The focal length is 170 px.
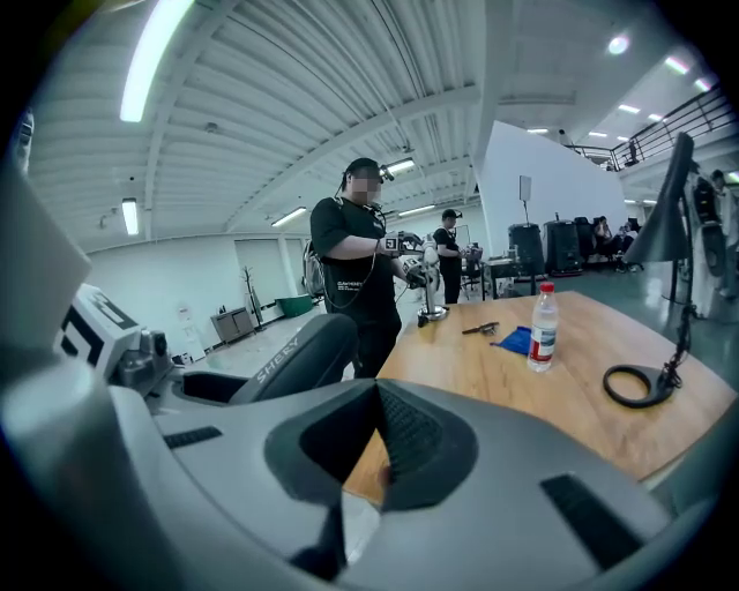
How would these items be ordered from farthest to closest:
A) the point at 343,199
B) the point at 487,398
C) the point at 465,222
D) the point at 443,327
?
the point at 465,222, the point at 343,199, the point at 443,327, the point at 487,398

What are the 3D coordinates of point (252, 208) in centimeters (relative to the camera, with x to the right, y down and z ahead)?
(-233.3, -168.5, 282.3)

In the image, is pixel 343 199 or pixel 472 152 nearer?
pixel 343 199

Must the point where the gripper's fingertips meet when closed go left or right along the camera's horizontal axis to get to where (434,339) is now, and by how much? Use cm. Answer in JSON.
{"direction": "right", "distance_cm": 25.4}

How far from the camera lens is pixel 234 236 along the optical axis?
12.461 feet

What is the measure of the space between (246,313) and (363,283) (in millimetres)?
4096

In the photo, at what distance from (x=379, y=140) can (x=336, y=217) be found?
2427 millimetres

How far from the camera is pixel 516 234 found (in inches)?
92.46

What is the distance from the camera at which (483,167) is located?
7.934ft

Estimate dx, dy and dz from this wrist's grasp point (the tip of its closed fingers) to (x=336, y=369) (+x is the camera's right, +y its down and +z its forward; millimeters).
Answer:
(-23, 13, 37)

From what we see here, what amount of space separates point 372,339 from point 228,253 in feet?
15.54

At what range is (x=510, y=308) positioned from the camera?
0.72m

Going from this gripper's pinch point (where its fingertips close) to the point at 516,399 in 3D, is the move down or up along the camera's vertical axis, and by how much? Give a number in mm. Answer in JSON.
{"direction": "down", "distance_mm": 176}

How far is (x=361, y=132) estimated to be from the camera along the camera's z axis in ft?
5.49

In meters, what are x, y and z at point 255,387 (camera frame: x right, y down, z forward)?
(-0.088, 0.070, 0.109)

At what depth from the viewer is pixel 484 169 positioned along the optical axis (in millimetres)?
2416

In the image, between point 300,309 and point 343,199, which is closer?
point 343,199

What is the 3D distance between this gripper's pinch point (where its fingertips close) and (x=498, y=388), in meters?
0.42

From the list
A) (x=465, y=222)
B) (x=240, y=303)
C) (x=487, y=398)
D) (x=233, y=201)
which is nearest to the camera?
(x=487, y=398)

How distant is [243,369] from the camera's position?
2.19 meters

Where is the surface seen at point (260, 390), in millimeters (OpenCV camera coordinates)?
(-81, 70, 105)

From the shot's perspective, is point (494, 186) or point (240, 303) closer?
point (494, 186)

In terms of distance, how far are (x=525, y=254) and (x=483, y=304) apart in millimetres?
2536

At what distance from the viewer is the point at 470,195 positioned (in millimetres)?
4269

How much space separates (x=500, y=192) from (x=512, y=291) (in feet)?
5.97

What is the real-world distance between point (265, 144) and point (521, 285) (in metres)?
4.20

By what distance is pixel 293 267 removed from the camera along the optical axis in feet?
15.30
